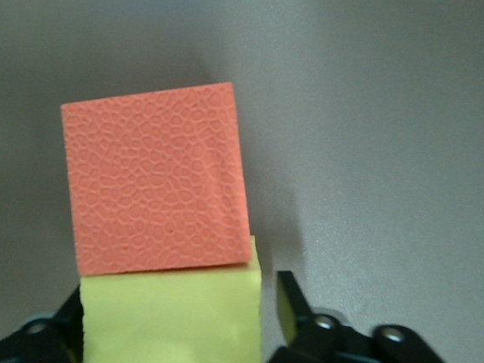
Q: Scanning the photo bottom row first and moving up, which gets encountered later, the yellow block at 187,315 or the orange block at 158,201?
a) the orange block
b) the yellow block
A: a
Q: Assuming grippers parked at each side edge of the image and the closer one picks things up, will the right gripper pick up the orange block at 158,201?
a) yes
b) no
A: b
